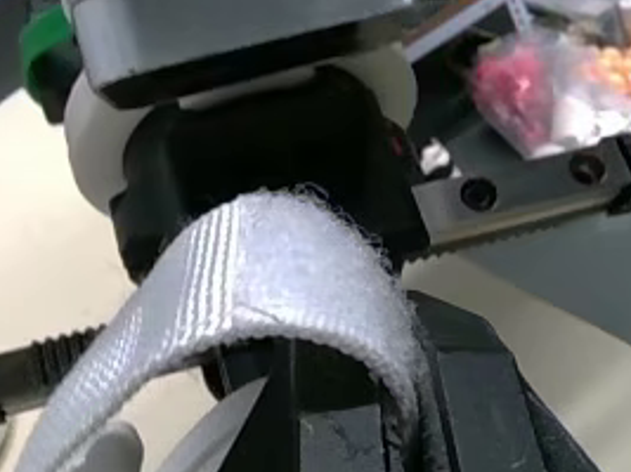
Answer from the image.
how far the strap at x=244, y=263 from pixel x=270, y=93
[a] 4.7 cm
[b] 7.1 cm
=> b
How far back from the lens is the strap at x=244, y=263?
[a] 14.7 cm
[b] 7.8 cm
[c] 4.2 cm
[d] 27.7 cm
=> b
How far does the camera sit from pixel x=251, y=215?
[a] 4.1 cm
[b] 9.0 cm
=> b
What's the distance to pixel x=324, y=312 from the camera position?
[a] 3.5 cm
[b] 7.4 cm
=> b
